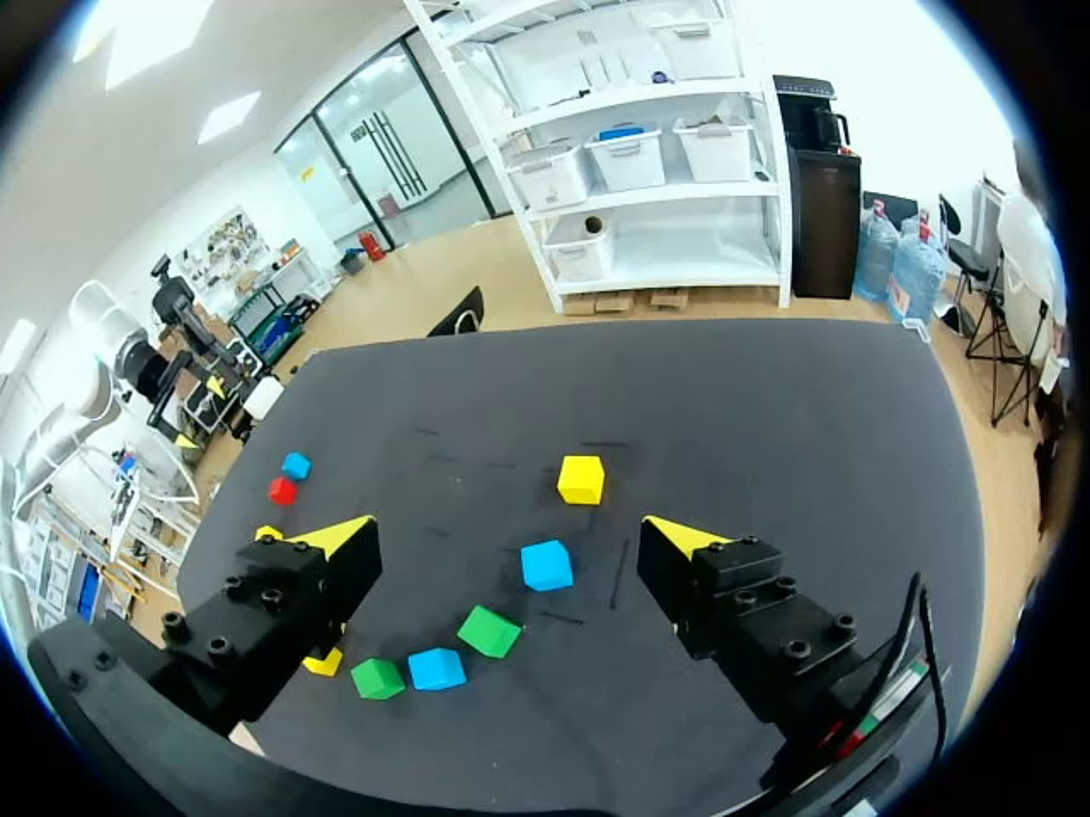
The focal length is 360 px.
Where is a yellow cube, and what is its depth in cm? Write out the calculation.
Pixel: (581, 484)
Opposite edges: (559, 480), (603, 480)
Size in pixels = 603 − 559 = 44 px
True size ≈ 3.6 cm
Depth = focal length × true size / size in pixels = 360 × 3.6 / 44 = 29.5 cm
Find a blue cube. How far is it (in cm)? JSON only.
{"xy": [547, 565], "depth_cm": 23.9}
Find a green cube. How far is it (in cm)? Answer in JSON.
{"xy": [486, 630], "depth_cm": 21.8}
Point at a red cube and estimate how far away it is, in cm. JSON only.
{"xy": [281, 492], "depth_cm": 43.0}
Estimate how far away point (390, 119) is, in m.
2.833
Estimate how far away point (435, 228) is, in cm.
389.7
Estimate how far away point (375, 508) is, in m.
0.379
